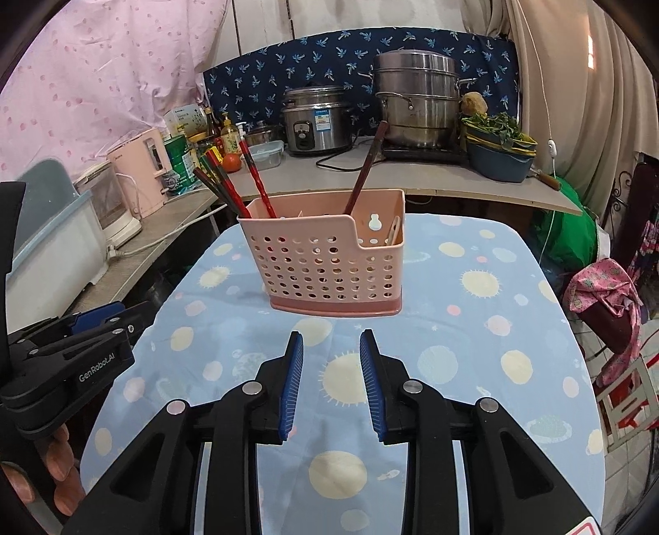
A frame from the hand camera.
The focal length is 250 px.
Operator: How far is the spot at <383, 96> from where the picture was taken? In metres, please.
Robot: About 0.626 metres from the camera.
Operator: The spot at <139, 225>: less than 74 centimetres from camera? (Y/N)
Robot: Y
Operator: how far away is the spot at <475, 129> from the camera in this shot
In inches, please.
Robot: Roughly 21.3 inches.
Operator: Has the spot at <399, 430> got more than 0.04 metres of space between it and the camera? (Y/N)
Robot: Y
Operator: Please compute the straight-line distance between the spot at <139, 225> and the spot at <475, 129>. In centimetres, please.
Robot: Roughly 93.8 centimetres in a straight line.
